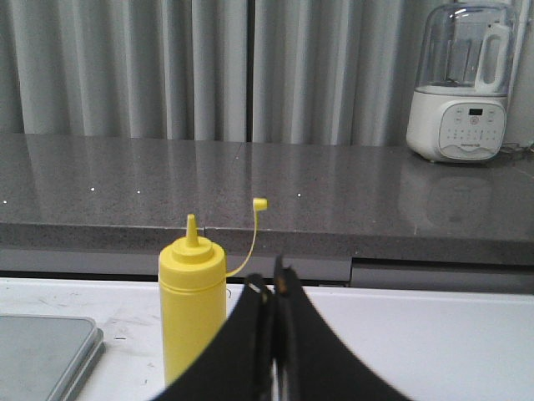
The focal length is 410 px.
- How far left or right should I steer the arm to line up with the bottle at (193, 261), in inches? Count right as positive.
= -2.7
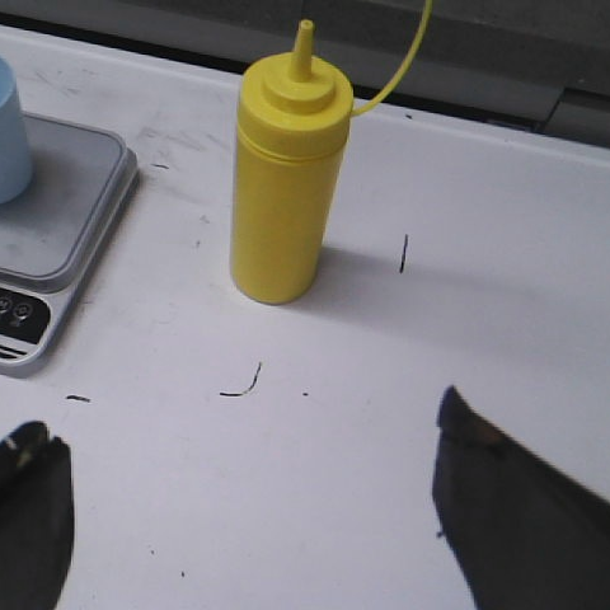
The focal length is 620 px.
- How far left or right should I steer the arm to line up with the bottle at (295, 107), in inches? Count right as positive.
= 1.0
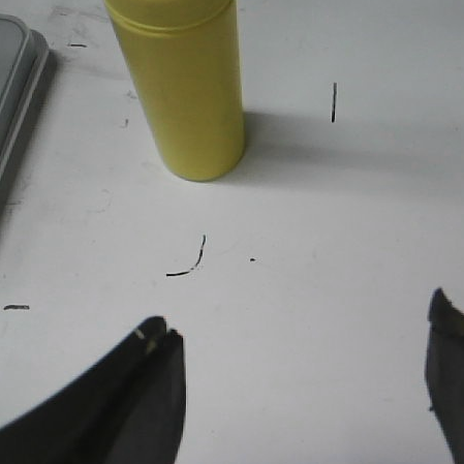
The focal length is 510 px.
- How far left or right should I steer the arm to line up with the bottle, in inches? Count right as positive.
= -2.3
